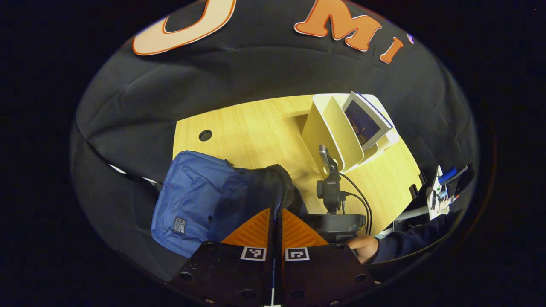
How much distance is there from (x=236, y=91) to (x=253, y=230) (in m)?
0.546

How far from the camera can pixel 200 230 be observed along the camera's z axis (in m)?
0.246

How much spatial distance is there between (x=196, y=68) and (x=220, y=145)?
33.5cm

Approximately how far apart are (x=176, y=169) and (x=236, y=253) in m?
0.326

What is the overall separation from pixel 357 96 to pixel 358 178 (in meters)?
0.331

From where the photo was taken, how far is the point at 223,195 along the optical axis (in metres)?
0.305

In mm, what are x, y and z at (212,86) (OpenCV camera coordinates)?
(-221, -300, 401)

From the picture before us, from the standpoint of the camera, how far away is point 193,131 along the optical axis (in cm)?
51.3

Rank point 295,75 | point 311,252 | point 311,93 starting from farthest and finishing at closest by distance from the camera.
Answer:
1. point 311,93
2. point 295,75
3. point 311,252

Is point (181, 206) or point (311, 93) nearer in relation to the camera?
point (181, 206)

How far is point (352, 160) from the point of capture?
377mm

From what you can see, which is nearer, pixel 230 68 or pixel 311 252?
pixel 311 252

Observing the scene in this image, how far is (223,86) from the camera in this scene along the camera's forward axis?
0.425 m

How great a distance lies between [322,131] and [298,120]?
0.220 metres

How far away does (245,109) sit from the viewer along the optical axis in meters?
0.580

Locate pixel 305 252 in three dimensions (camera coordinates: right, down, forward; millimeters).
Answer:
(20, 66, 64)

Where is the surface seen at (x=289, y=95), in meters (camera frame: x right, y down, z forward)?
(0.081, -0.349, 0.598)

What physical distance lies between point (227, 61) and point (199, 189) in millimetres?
436

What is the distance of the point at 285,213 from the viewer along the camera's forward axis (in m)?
0.128

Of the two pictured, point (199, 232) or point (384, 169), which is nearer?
point (199, 232)

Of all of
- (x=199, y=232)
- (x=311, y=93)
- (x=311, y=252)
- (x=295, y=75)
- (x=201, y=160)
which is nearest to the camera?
(x=311, y=252)

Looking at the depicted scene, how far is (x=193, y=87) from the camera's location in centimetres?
36.3

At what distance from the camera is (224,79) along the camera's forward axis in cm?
38.6
